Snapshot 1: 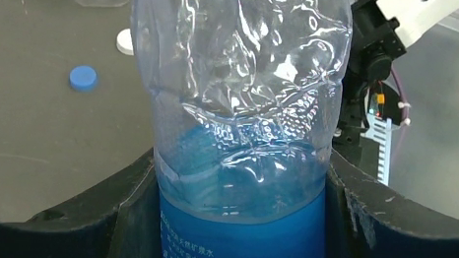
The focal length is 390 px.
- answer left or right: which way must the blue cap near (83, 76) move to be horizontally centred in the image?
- right
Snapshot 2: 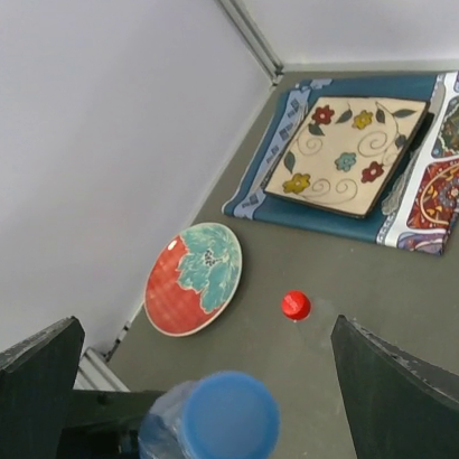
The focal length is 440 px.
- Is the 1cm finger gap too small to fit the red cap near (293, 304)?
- yes
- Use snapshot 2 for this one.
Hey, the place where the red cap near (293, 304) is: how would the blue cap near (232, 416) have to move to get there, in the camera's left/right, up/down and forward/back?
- right by 7.6cm, up by 0.7cm and forward by 32.7cm
